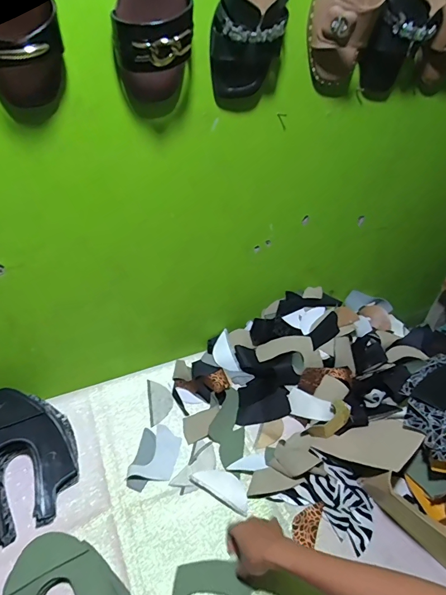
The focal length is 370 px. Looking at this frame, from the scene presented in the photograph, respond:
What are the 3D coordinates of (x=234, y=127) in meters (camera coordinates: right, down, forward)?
(0.018, -0.265, 0.594)

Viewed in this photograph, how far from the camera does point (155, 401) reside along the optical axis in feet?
2.596

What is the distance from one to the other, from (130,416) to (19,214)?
1.451ft

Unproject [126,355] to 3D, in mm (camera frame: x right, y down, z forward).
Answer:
(-212, 132, 820)

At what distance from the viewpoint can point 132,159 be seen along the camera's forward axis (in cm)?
56.7

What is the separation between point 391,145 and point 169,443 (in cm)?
77.4

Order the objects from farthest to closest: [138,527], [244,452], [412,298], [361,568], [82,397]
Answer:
[412,298] → [82,397] → [244,452] → [138,527] → [361,568]

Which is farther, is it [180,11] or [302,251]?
[302,251]

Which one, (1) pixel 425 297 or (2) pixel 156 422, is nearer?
(2) pixel 156 422

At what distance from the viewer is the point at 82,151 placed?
1.747 feet

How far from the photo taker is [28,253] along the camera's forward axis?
594 mm

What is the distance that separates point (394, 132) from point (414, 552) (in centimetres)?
77.4

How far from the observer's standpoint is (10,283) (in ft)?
1.991

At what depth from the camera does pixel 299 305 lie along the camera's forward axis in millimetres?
881

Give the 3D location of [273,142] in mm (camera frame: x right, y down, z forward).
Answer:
(86, -262, 645)

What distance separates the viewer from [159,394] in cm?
80.5

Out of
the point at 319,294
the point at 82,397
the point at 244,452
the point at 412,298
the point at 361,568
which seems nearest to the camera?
the point at 361,568

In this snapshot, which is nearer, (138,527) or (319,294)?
(138,527)

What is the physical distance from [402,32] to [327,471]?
2.381 feet

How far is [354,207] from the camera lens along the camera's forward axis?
92.7 cm

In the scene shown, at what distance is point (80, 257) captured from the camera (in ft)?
2.118

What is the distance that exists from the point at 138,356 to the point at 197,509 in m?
0.343

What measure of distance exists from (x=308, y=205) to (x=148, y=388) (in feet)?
1.745
